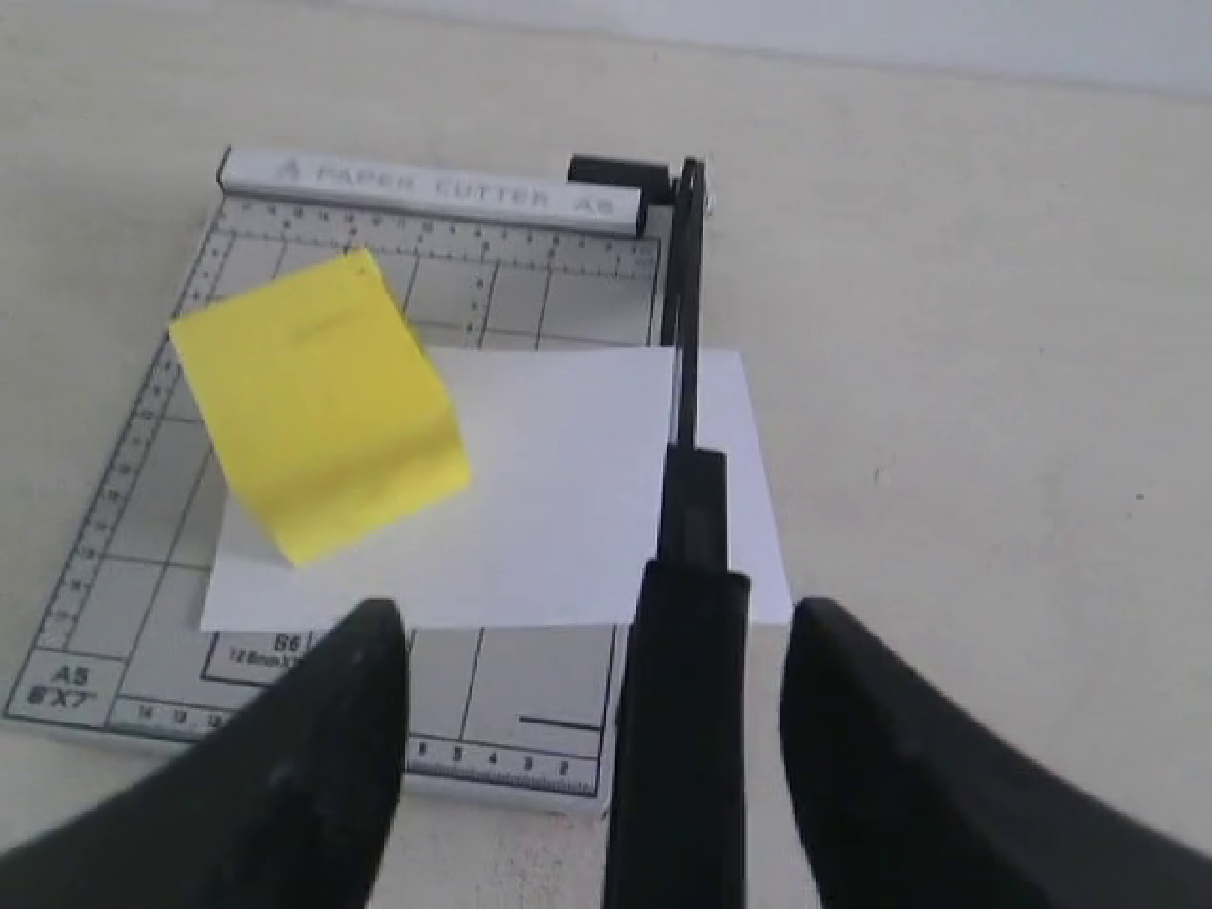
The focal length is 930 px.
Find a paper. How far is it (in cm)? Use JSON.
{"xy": [326, 408], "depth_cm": 25.1}
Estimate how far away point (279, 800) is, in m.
0.07
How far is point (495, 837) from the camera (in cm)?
28.9
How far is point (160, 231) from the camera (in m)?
0.41
